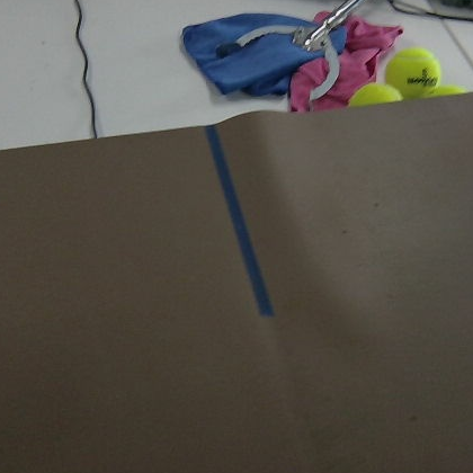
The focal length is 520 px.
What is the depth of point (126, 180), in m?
0.417
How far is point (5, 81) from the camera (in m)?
0.598
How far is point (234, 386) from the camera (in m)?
0.350
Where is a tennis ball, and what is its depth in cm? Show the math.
Pixel: (415, 68)
Endpoints: (395, 54), (430, 89)
Apparent size = sqrt((430 - 395)^2 + (89 - 54)^2) = 49 px
Real size: about 5.8 cm
Distance from the camera = focal length * real size / apparent size = 520 * 5.8 / 49 = 61.6 cm
